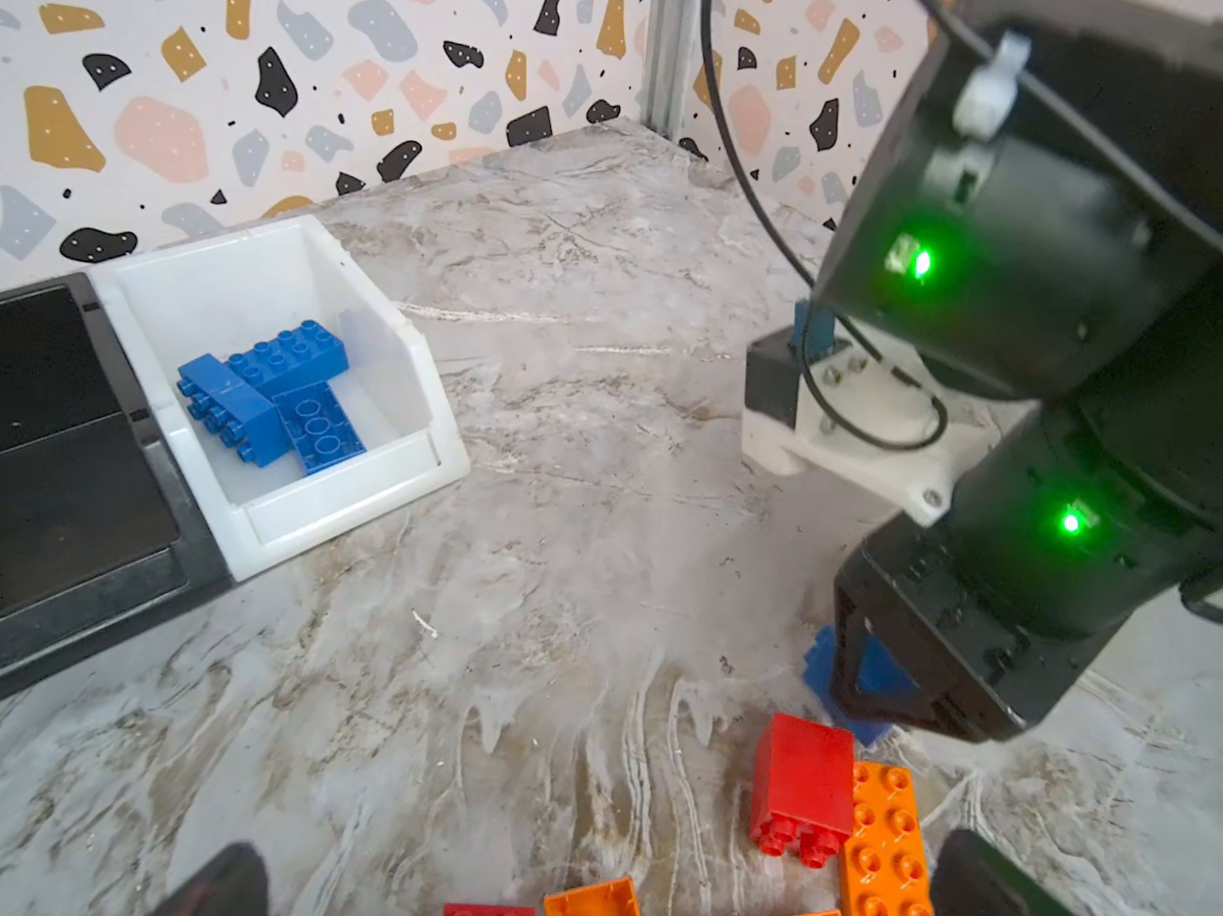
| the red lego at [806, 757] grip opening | 3.7 centimetres. |
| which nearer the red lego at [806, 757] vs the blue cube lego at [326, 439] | The red lego. |
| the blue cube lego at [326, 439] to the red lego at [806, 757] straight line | 27.6 centimetres. |
